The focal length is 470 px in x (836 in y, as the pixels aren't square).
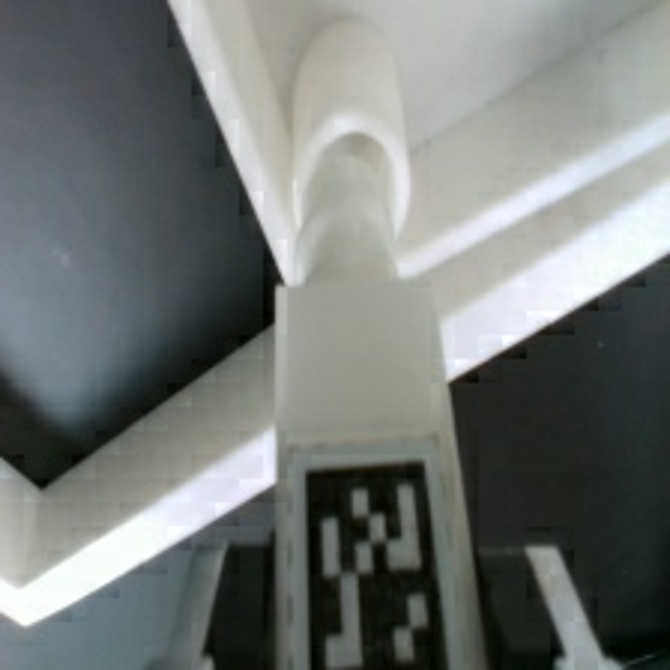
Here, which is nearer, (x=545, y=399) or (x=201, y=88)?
(x=201, y=88)

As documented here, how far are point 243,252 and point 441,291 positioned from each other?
2.93 inches

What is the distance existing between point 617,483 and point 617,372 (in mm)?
70

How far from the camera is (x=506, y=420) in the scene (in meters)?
0.24

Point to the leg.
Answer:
[354, 360]

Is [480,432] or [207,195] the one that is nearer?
[207,195]

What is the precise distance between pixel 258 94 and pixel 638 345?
0.19m

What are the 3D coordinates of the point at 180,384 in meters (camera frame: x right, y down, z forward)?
(-0.072, 0.014, 0.213)

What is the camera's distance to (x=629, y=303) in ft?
0.68

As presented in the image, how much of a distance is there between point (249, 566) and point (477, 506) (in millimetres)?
225

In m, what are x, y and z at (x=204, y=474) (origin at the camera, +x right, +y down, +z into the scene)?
(-0.055, 0.033, 0.192)

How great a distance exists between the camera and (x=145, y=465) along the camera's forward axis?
21.1cm

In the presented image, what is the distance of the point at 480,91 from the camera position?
0.505ft

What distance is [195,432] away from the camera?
0.663 feet

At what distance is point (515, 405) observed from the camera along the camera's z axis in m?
0.24

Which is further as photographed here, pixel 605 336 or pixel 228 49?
pixel 605 336

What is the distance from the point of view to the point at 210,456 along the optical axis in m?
0.19

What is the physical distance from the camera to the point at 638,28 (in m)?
0.15
